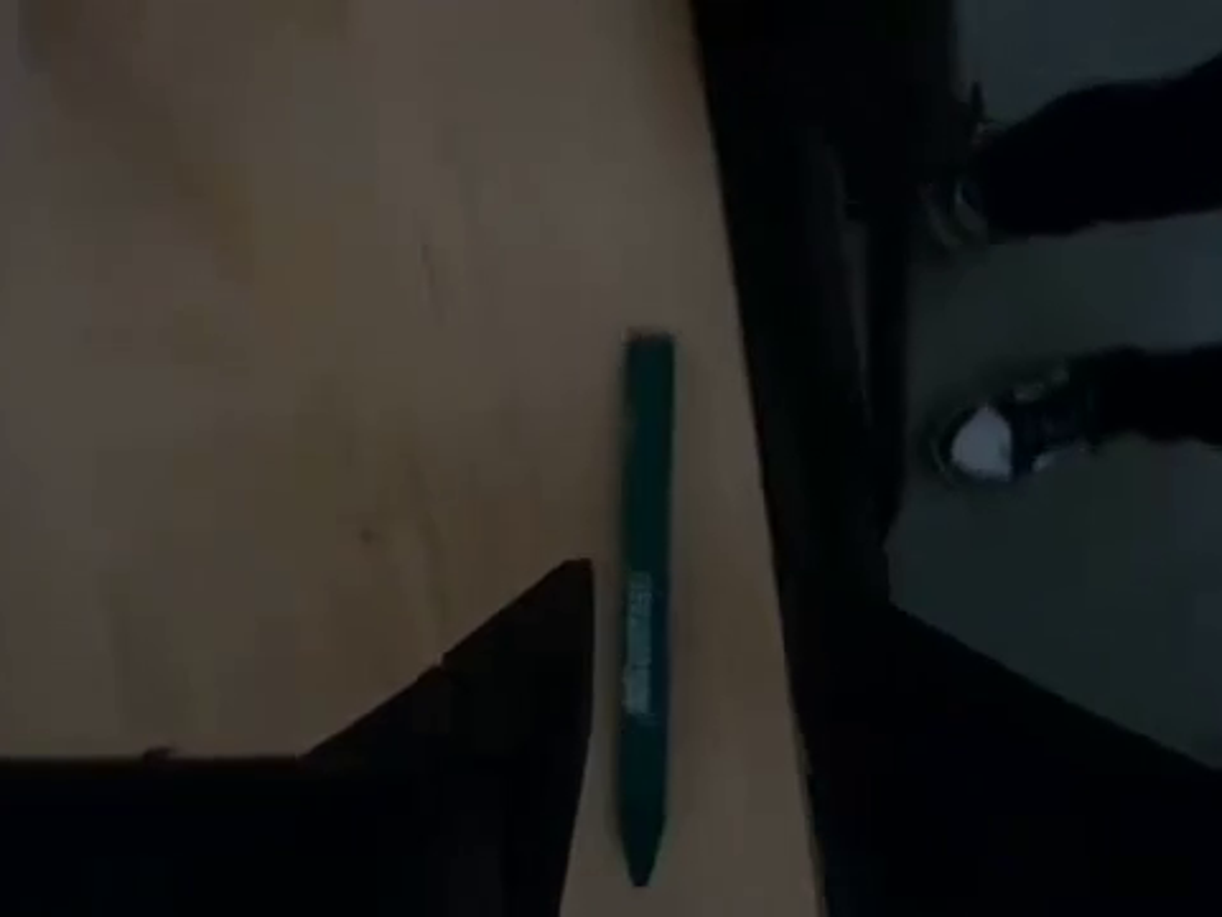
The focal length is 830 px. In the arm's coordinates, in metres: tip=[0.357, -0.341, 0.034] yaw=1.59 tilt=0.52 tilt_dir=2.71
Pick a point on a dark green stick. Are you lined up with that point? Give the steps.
Dark green stick: pixel (647, 500)
Where the gripper would land: (637, 599)
Offset right in the image ≈ 0.001 m
Offset up in the image ≈ 0.018 m
Image right, in the arm's axes = (cos(yaw), sin(yaw)) = (cos(1.59), sin(1.59)) = (-0.019, 1.000)
Image up, in the arm's axes = (-sin(yaw), cos(yaw)) = (-1.000, -0.019)
Move = offset right · image right + offset up · image up = 0.001 · (-0.019, 1.000) + 0.018 · (-1.000, -0.019) = (-0.018, 0.001) m
New position = tip + move = (0.357, -0.341) + (-0.018, 0.001) = (0.339, -0.340) m
Length of the move = √((-0.018)² + 0.001²) = 0.018 m
Lined up (within 0.02 m)? 0.018 < 0.02, so yes
